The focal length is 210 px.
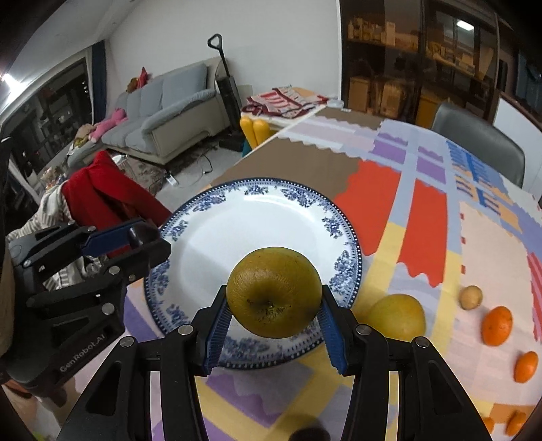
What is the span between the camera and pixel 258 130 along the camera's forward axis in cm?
103.0

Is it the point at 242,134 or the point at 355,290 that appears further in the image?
the point at 242,134

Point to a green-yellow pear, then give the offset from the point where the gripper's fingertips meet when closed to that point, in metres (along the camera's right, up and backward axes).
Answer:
(274,292), offset (-0.001, 0.011, 0.039)

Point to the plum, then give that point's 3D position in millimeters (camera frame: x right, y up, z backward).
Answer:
(141, 234), at (-94, 0, -127)

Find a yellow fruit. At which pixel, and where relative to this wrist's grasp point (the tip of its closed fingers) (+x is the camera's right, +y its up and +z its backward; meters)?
(398, 317), offset (0.081, -0.019, 0.017)

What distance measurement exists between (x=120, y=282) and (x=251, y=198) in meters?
0.183

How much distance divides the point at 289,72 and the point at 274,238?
1.595 meters

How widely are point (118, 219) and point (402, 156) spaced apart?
56.5 centimetres

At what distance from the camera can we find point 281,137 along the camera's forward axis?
364mm

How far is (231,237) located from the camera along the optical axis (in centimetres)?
21.7

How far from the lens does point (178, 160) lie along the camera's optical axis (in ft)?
5.904

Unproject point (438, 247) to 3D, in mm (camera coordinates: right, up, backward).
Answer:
(189, -16, -187)

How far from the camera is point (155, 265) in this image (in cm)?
12.7

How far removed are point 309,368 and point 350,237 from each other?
125 mm

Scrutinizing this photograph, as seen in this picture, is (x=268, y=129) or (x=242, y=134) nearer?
(x=268, y=129)

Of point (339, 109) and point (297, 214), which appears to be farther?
point (339, 109)

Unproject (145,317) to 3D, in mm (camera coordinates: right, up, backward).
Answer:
(-129, -84, -169)

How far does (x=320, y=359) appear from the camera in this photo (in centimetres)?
13.9

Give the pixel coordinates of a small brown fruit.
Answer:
[470, 298]

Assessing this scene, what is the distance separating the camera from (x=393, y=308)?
118mm

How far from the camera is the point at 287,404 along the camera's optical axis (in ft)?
0.387
